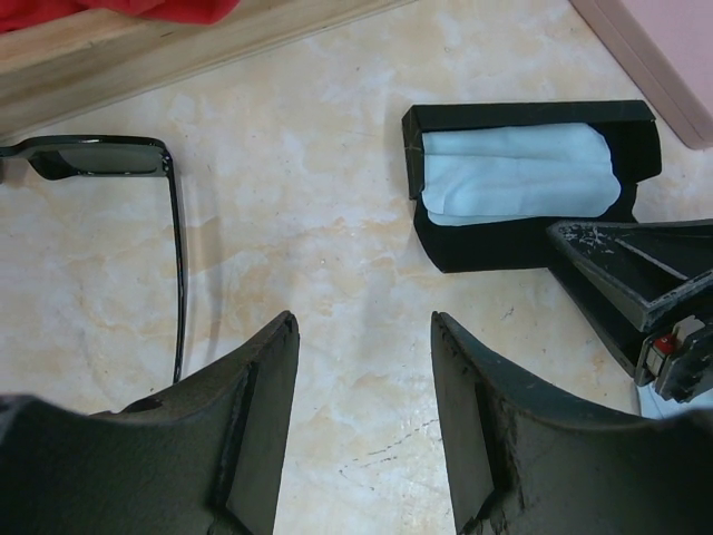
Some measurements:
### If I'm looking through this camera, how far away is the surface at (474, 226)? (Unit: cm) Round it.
~27 cm.

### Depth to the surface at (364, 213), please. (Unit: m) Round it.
~0.26 m.

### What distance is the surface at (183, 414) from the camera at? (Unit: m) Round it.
~0.07 m.

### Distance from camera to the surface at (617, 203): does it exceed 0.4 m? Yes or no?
No.

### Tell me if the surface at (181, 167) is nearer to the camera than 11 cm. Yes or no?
No.

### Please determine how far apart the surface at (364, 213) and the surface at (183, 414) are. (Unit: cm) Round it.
~21 cm.

